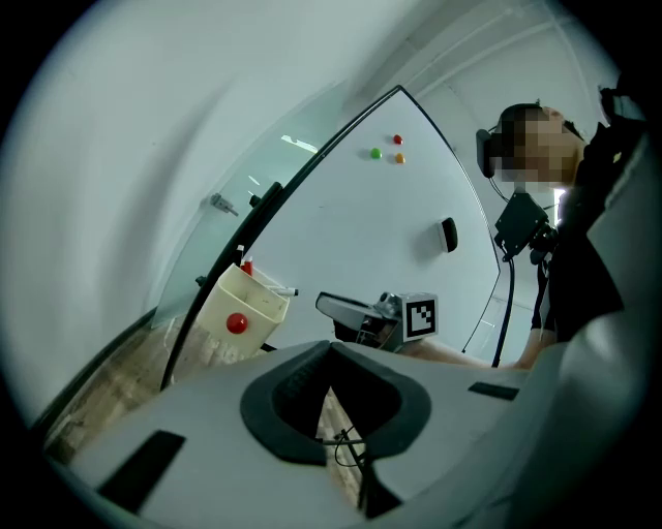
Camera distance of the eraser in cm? 41.9 cm
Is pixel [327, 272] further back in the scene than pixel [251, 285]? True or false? true
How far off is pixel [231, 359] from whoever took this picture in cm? 103.3 cm
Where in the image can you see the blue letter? There isn't a blue letter in this view.
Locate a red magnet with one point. [237, 324]
